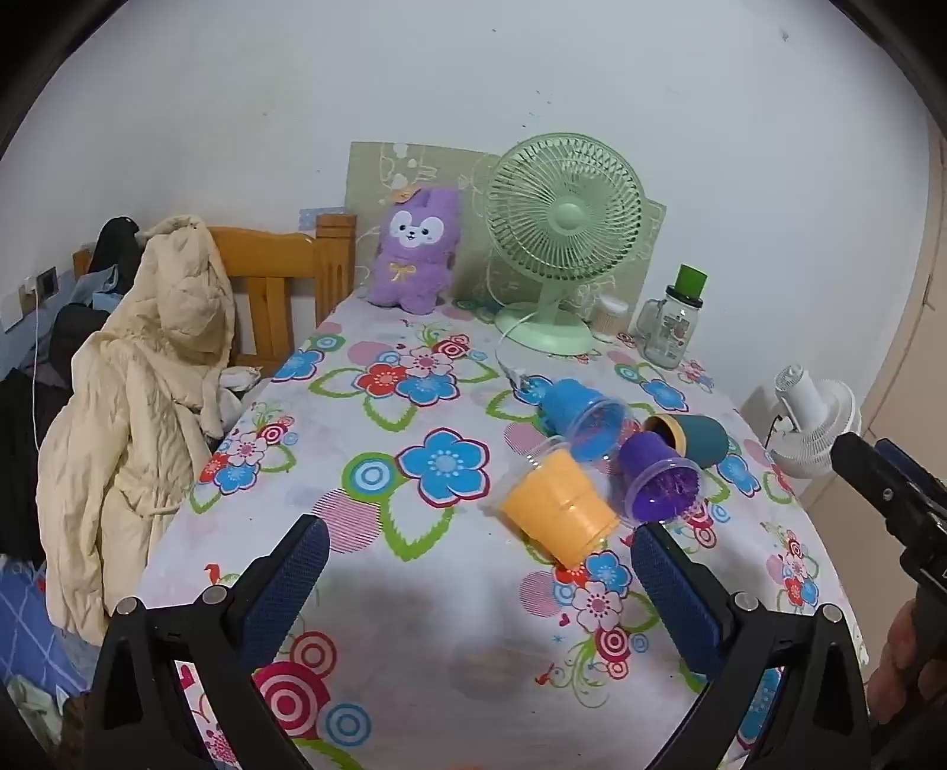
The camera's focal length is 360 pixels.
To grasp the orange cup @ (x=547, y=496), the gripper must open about 6 centimetres.
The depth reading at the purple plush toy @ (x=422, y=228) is 53 centimetres.
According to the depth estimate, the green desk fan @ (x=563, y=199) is 38 centimetres from the camera.
